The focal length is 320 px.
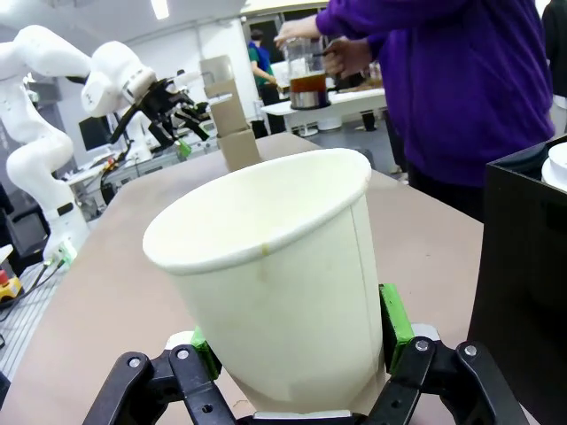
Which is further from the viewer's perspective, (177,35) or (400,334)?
(177,35)

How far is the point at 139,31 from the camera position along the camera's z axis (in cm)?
477.3

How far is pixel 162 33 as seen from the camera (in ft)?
17.570

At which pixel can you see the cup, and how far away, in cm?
(275, 266), 7.5 cm

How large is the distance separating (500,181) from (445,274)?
0.567 ft

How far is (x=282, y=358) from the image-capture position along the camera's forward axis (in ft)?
0.292

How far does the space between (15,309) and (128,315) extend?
0.718 meters

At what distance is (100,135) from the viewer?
2899 mm

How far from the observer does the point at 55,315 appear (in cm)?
36.8

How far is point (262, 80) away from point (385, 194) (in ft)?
14.506

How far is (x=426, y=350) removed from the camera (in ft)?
0.299

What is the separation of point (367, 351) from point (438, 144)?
19.50 inches

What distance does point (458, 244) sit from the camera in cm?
32.1

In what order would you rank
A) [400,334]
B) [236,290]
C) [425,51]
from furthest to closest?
1. [425,51]
2. [400,334]
3. [236,290]

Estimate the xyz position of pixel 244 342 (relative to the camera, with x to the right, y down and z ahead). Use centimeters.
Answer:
(-1.1, 3.4, 8.8)

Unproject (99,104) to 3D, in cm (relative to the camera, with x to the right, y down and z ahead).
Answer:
(-41.8, -26.5, 62.3)

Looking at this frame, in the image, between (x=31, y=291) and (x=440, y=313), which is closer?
(x=440, y=313)

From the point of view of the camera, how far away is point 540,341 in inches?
5.07
